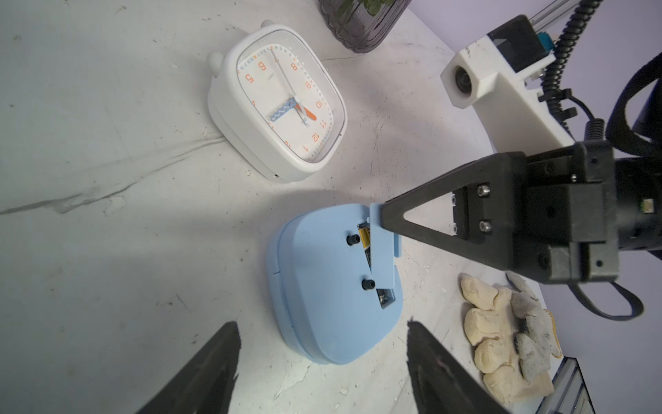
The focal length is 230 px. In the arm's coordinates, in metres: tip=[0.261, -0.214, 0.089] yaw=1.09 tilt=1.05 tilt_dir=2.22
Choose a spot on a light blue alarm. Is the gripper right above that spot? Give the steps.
Light blue alarm: at (339, 312)
Going straight down, the gripper lands at: (258, 330)
Gap right in the image: about 0.032 m
Gap up in the image: about 0.009 m
Image right, in the arm's axes = (cos(yaw), sin(yaw)) = (cos(1.09), sin(1.09)) = (0.462, 0.887)
Image up, in the arm's axes = (-sin(yaw), cos(yaw)) = (-0.887, 0.462)
Move = gap right * image right + gap up * image up = 0.032 * (0.462, 0.887) + 0.009 * (-0.887, 0.462) = (0.007, 0.033) m
Goal = tip + move = (0.261, -0.214) + (0.007, 0.033) = (0.268, -0.181) m
Distance to move = sqrt(0.007^2 + 0.033^2) = 0.034 m
Lined up (within 0.02 m)? 0.034 >= 0.02, so no
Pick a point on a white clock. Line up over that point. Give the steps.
White clock: at (274, 99)
Going straight down, the gripper lands at: (258, 330)
Gap right in the image: about -0.022 m (measured in the arm's xy plane; from this camera angle, the point appears right of the landing spot)
Gap up in the image: about 0.135 m
Image right, in the arm's axes = (cos(yaw), sin(yaw)) = (cos(1.09), sin(1.09)) = (0.462, 0.887)
Image up, in the arm's axes = (-sin(yaw), cos(yaw)) = (-0.887, 0.462)
Move = gap right * image right + gap up * image up = -0.022 * (0.462, 0.887) + 0.135 * (-0.887, 0.462) = (-0.130, 0.043) m
Goal = tip + move = (0.261, -0.214) + (-0.130, 0.043) = (0.131, -0.171) m
Distance to move = sqrt((-0.130)^2 + 0.043^2) = 0.137 m
Lined up to begin with (within 0.02 m)? 0.137 >= 0.02, so no
